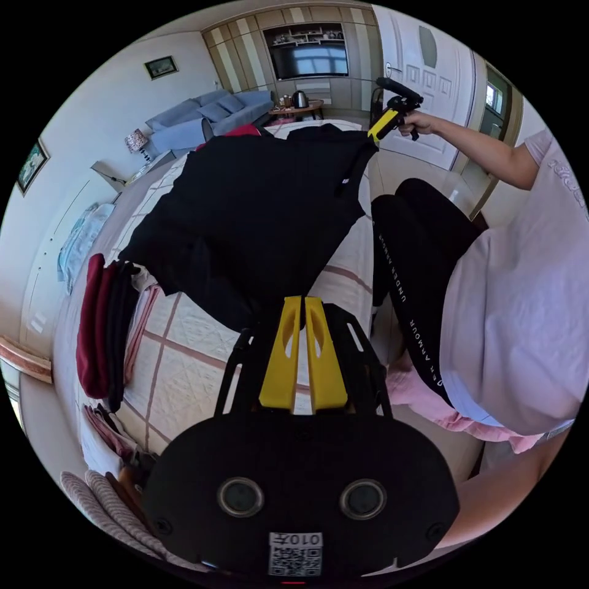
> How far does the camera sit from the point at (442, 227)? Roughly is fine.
32cm
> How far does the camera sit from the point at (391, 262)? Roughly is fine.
38cm
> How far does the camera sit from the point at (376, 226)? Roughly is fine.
43cm
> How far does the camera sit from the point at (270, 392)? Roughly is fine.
6cm
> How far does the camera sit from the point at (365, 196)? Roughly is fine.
36cm
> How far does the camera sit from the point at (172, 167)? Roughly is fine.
67cm
